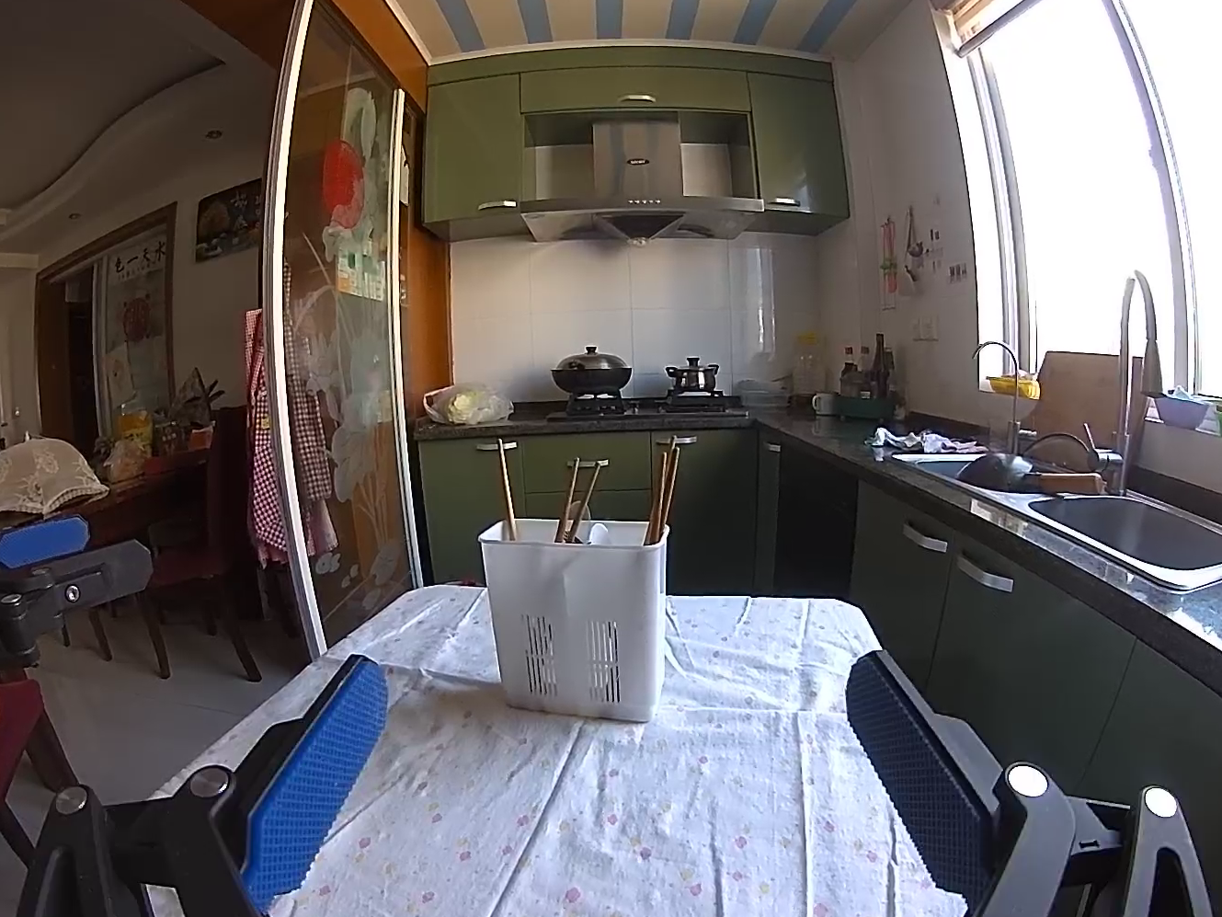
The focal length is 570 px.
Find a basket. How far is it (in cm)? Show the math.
Position in the image: (576, 614)
Endpoints: (492, 618), (664, 621)
Size in the image = √((664 − 492)² + (621 − 618)²) = 172 px
Physical size ≈ 13.9 cm
Distance from the camera = focal length × physical size ÷ size in the image = 570 × 13.9 ÷ 172 = 46.1 cm
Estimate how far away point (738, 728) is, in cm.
42.5
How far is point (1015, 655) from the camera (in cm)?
59.6
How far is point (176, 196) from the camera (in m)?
2.216
